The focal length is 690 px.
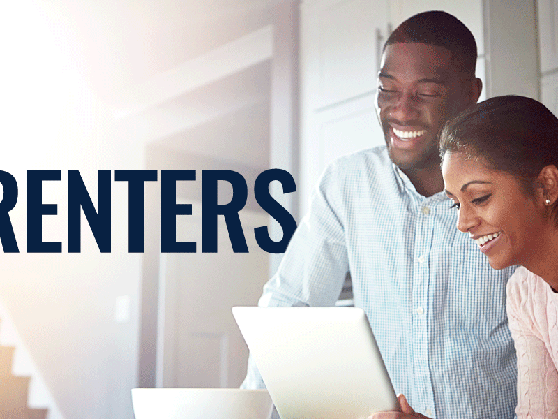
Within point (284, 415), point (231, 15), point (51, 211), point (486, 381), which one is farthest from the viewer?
point (51, 211)

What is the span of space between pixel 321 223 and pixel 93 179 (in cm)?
318

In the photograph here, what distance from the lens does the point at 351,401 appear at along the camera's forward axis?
37.4 inches

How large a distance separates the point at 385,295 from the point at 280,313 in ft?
2.01

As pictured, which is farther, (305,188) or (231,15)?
(231,15)

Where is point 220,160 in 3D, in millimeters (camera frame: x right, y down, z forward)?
(-420, -351, 4972)

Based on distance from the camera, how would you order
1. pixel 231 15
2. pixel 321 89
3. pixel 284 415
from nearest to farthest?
pixel 284 415 → pixel 321 89 → pixel 231 15

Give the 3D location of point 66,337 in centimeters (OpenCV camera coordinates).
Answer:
(-132, 80, 438)

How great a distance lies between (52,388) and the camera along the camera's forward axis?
4.30 meters

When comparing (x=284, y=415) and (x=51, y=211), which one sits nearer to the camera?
(x=284, y=415)

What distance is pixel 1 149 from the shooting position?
4501mm

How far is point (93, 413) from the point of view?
419 centimetres

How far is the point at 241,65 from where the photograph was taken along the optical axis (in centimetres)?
359

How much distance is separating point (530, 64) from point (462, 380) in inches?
51.1

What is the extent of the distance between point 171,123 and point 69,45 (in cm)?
76

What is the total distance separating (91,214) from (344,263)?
2958 mm

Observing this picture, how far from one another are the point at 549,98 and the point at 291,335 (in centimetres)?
165

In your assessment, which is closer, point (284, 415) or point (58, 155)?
point (284, 415)

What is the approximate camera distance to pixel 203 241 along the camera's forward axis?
15.4 feet

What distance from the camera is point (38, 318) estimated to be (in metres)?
4.40

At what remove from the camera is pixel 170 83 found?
4131mm

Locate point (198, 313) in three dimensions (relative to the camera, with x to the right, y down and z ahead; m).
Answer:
(-0.52, 0.68, 4.53)

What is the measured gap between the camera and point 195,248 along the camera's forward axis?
181 inches
